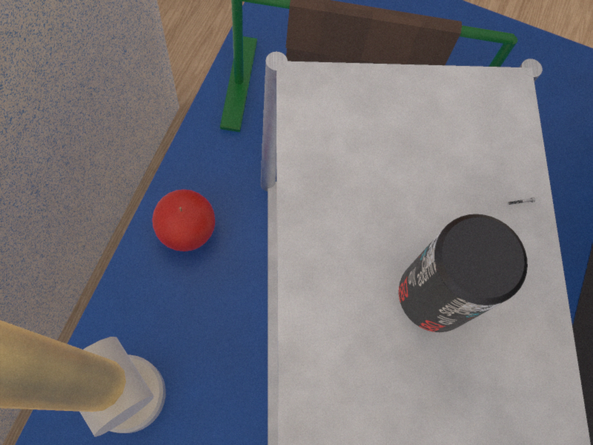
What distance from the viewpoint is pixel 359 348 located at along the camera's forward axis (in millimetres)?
536

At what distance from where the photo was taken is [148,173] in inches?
70.15

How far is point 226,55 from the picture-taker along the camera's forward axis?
0.983 meters

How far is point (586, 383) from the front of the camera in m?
1.030

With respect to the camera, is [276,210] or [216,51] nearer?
[276,210]

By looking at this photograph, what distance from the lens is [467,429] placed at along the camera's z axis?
20.48 inches

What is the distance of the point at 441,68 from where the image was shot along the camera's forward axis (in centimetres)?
63.2

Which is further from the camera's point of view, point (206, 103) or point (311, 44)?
point (206, 103)

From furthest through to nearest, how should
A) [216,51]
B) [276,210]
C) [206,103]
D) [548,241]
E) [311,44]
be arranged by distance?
[216,51] → [206,103] → [276,210] → [311,44] → [548,241]

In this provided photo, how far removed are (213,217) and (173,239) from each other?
2.46 inches

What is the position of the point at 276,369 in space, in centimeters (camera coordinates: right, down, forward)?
(-2.6, 19.0, 82.3)

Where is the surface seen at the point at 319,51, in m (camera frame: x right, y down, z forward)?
(0.031, -0.225, 0.839)

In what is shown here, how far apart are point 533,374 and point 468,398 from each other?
62 millimetres

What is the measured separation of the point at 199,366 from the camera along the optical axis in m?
0.828

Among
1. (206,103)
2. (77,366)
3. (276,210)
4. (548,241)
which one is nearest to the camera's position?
(77,366)

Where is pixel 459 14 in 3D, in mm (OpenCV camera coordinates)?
(266, -340, 1039)

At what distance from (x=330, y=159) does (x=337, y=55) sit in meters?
0.296

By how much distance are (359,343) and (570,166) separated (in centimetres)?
58.8

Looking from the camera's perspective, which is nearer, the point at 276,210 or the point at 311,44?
the point at 311,44

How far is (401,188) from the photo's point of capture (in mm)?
586

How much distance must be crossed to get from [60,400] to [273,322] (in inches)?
15.17

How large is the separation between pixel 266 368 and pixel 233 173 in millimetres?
282

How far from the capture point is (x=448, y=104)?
619 mm
